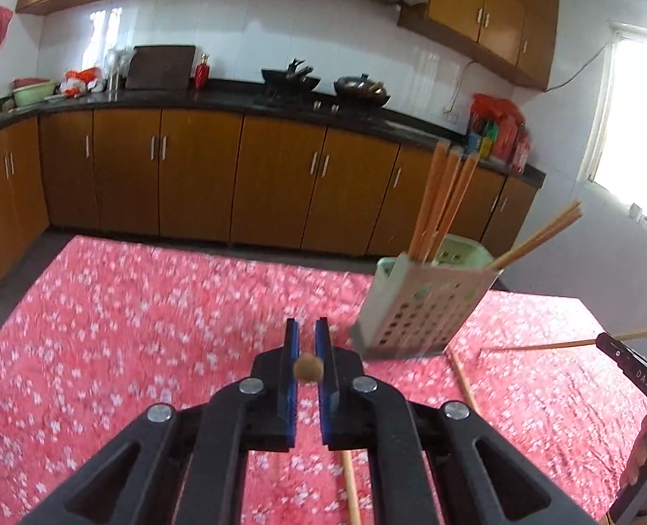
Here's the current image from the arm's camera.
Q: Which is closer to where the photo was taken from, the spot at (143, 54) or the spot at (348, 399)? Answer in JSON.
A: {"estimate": "spot at (348, 399)"}
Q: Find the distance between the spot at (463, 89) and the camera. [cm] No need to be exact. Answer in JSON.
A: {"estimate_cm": 170}
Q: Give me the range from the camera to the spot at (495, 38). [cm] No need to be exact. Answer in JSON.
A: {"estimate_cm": 119}
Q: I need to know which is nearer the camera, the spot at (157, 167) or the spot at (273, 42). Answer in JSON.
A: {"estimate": "spot at (157, 167)"}
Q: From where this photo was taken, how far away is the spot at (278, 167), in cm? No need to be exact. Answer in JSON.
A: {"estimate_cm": 129}
